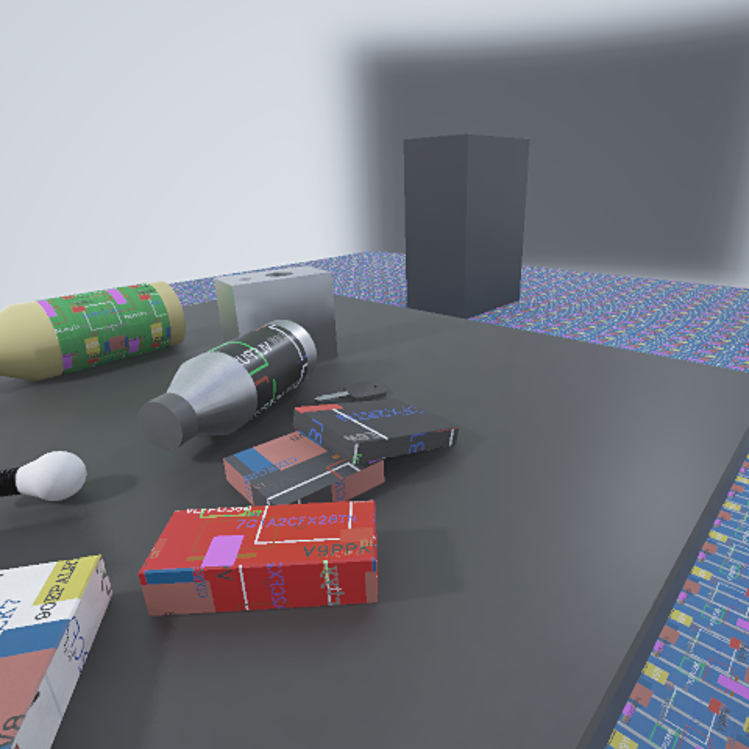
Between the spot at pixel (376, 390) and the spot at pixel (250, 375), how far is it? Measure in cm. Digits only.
9.9

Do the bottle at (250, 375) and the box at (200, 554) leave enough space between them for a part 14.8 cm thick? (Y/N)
N

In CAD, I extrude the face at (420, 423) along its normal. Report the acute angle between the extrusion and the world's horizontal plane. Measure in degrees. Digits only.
76

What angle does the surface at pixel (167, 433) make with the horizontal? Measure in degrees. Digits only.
90

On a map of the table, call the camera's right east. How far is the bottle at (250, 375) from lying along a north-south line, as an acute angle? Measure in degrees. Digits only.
23

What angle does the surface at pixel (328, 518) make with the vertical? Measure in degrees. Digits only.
90

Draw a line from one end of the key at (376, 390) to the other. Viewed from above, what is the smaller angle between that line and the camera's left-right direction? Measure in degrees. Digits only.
22

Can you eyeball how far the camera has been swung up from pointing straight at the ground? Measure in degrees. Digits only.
69

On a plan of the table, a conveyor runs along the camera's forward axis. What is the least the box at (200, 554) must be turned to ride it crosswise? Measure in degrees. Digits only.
0

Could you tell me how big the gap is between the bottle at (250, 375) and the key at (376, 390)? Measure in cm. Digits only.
1.7

